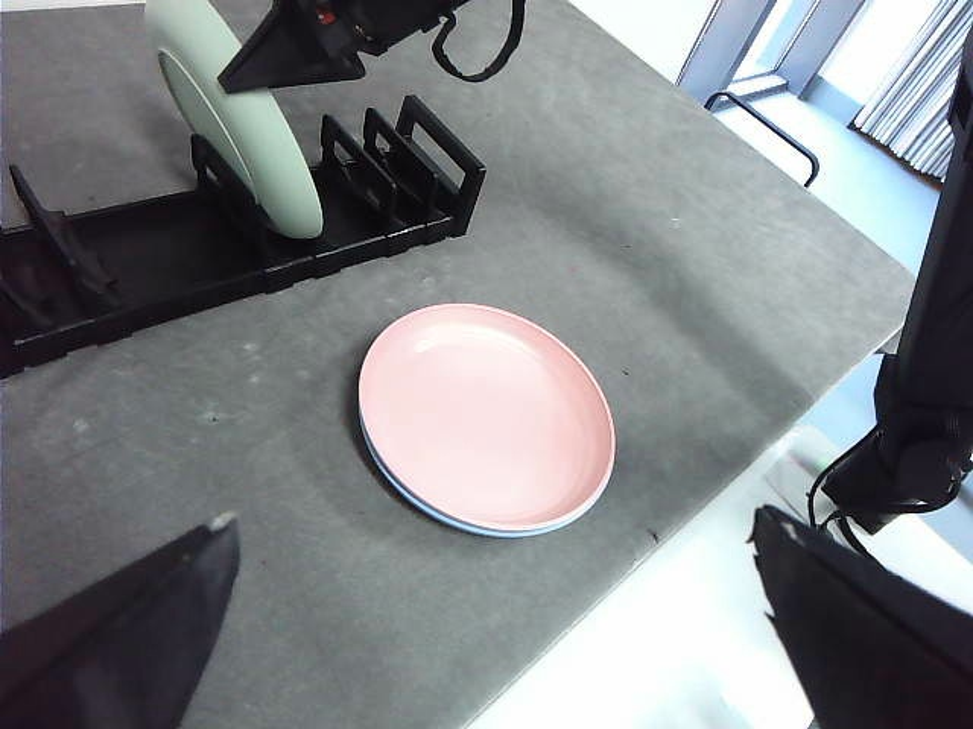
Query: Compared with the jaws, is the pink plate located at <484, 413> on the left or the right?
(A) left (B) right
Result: A
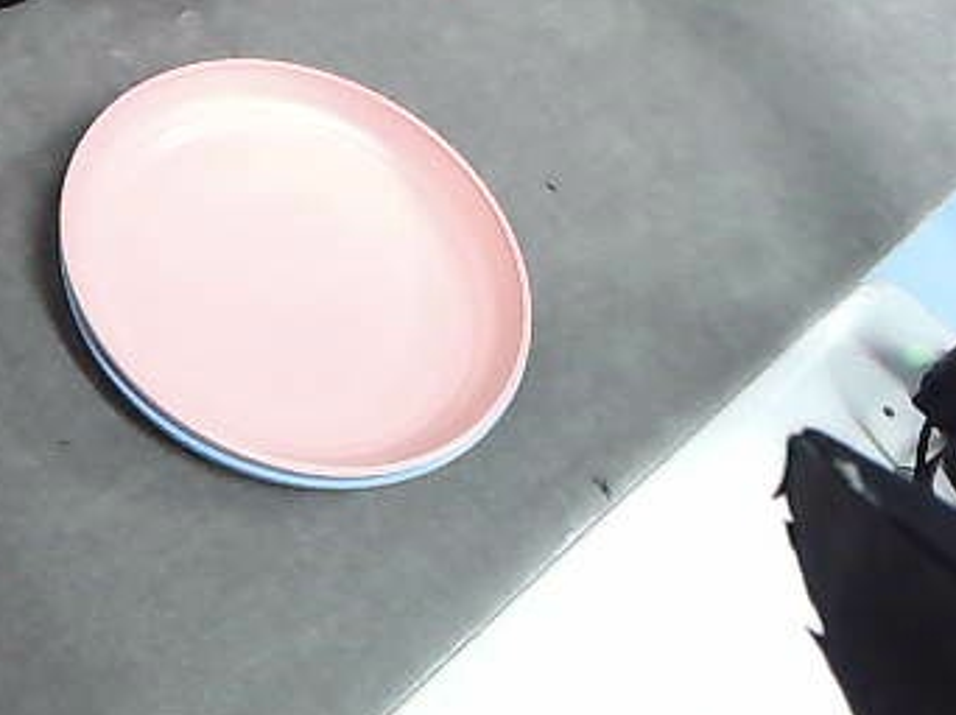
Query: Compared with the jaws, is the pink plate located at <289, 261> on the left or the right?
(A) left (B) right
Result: A
